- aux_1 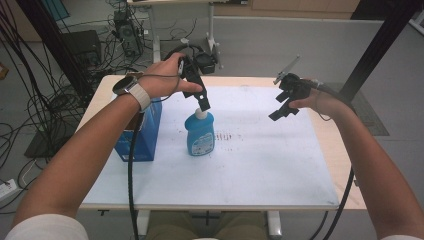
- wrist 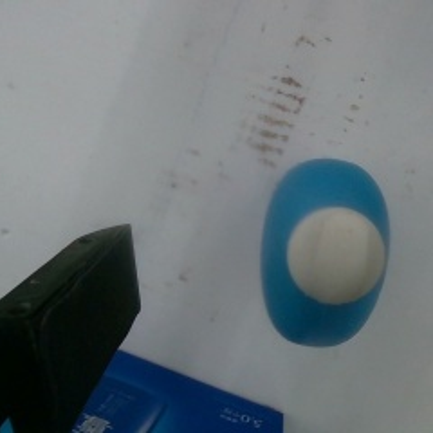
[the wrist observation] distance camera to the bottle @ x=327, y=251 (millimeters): 125
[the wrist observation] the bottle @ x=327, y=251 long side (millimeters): 79
